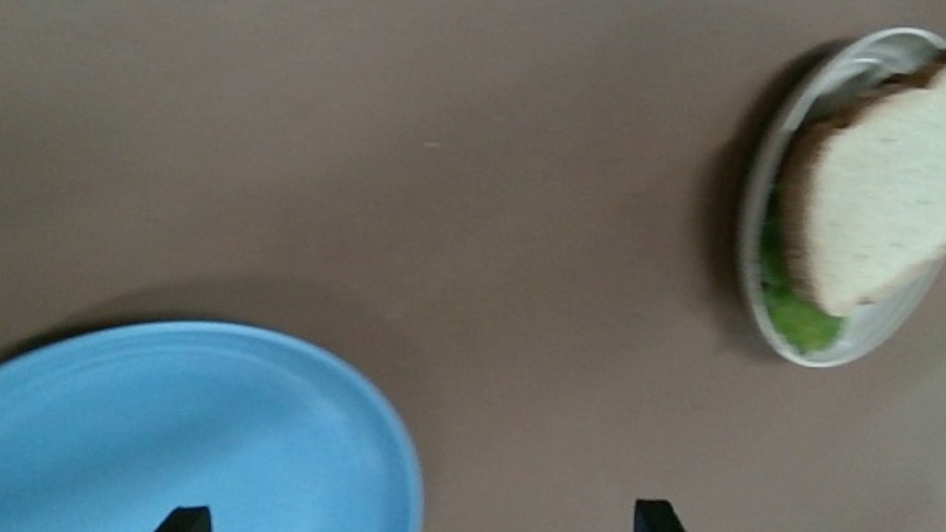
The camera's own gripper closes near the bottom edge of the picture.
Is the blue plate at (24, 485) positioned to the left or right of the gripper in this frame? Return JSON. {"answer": "left"}
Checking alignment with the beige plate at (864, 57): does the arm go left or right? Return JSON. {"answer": "right"}
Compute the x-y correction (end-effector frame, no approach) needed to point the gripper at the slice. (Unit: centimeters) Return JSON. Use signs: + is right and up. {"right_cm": 21.1, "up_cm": 8.1}
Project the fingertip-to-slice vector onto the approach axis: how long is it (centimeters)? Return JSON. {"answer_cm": 19.5}
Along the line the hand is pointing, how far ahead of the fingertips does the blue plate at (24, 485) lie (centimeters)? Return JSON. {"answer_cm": 7.0}
